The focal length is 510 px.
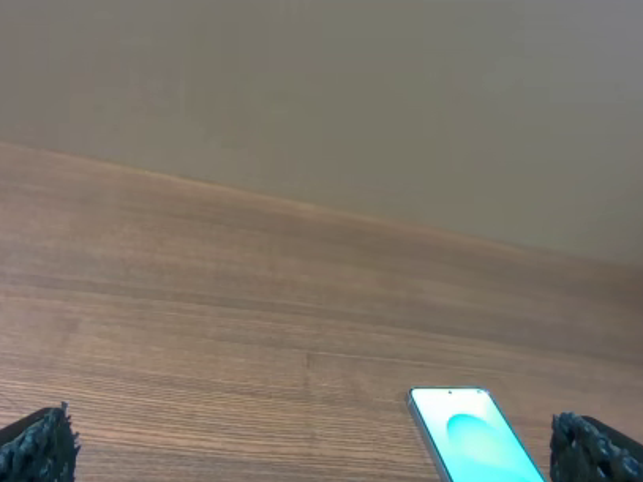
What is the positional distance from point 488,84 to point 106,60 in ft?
1.368

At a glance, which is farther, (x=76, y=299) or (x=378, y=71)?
(x=378, y=71)

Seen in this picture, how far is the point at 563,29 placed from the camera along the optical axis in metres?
0.567

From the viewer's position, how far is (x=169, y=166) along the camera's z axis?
23.41 inches

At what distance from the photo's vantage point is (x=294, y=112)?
1.904ft

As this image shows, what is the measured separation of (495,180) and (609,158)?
150mm

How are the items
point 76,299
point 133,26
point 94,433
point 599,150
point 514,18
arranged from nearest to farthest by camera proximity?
point 94,433 → point 76,299 → point 133,26 → point 514,18 → point 599,150

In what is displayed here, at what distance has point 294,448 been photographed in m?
0.311

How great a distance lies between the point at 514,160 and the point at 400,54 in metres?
0.200

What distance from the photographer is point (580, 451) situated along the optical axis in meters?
0.090

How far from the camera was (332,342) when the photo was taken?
0.412 meters

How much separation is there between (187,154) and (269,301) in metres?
0.241

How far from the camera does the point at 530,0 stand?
0.550 meters

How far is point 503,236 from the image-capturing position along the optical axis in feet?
2.268

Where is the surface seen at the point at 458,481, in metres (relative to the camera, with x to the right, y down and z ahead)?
(0.086, 0.150, 0.313)

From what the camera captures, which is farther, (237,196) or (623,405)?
(237,196)

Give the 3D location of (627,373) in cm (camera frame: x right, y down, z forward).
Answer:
(29.7, 12.9, 48.7)

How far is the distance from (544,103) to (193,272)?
0.449m

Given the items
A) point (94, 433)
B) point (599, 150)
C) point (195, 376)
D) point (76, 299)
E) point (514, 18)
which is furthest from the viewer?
point (599, 150)

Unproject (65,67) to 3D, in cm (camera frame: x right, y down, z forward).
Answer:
(-26.4, -17.9, 53.2)

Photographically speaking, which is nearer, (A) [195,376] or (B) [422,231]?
(A) [195,376]

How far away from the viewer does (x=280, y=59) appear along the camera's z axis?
552mm

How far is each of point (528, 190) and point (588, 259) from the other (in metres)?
0.160
